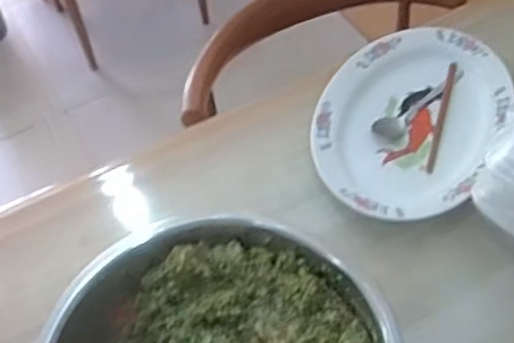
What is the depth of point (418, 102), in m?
0.940
